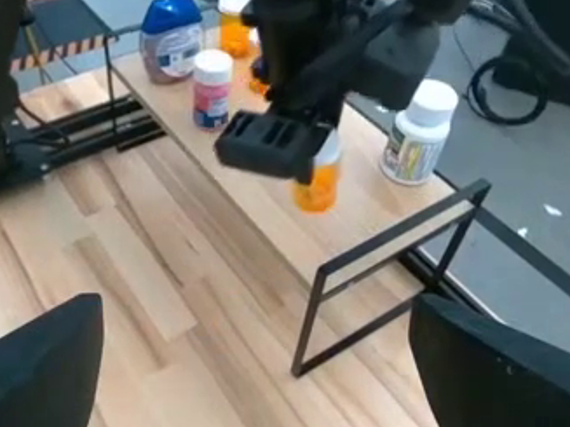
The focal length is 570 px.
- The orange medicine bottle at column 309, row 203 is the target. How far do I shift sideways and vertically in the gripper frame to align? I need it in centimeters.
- Right 7.7 cm / down 11.1 cm.
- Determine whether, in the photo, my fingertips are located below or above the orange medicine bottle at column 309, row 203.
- Below.
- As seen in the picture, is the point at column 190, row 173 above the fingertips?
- Yes.
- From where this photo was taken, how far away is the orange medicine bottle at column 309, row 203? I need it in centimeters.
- Approximately 51.0 cm.
